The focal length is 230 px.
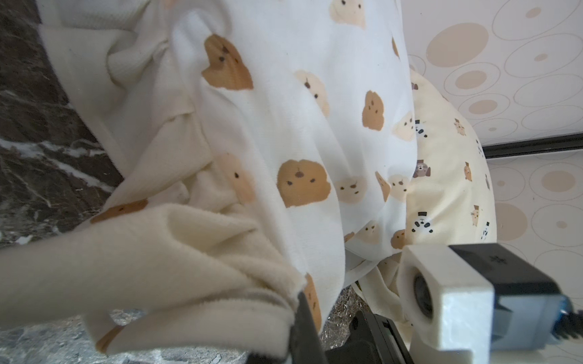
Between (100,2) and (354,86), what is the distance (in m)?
0.180

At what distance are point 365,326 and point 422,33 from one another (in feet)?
1.761

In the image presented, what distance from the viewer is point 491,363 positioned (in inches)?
3.49

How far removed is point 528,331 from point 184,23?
20.0cm

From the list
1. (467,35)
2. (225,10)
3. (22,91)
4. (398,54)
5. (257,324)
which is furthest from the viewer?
(467,35)

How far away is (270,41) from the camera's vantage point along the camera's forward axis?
13.2 cm

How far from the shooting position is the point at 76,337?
0.161m

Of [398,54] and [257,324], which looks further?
[398,54]

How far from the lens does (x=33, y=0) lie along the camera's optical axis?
5.99 inches

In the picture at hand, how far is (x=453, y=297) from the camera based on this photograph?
0.271 feet

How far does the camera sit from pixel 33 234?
14.9 cm

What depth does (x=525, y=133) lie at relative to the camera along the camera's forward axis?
0.655 meters

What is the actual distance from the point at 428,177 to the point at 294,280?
0.353 meters

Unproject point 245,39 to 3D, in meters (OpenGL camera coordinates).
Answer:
(-0.026, 0.075, -0.124)

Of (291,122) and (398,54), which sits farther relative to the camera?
(398,54)

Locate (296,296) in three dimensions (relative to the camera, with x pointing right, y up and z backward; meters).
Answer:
(0.002, -0.038, -0.082)

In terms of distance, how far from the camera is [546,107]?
559mm

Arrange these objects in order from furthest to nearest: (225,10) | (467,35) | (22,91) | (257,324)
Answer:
(467,35)
(22,91)
(225,10)
(257,324)

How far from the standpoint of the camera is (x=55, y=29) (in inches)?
5.32

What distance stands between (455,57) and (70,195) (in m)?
0.676

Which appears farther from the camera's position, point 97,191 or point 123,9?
point 97,191

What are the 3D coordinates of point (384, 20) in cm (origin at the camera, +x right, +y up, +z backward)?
(8.5, 13.9, -20.6)

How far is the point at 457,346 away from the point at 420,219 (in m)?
0.299
